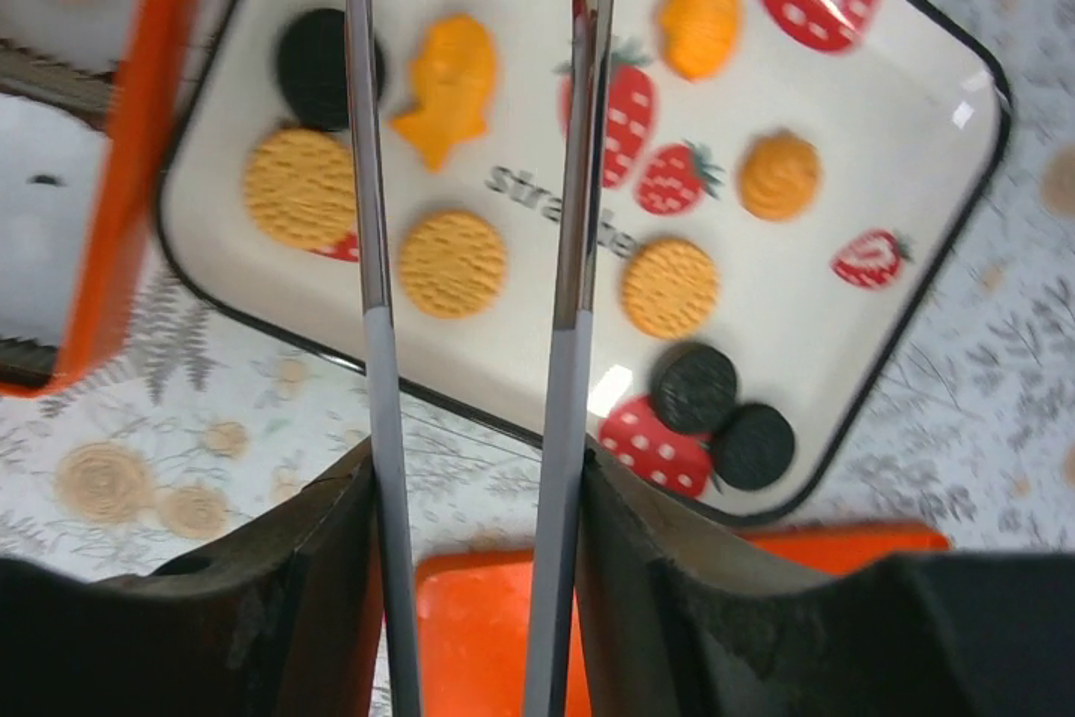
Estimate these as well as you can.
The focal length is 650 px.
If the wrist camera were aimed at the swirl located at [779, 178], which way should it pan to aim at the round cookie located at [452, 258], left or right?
Left.

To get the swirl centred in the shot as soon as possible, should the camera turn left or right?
Right.

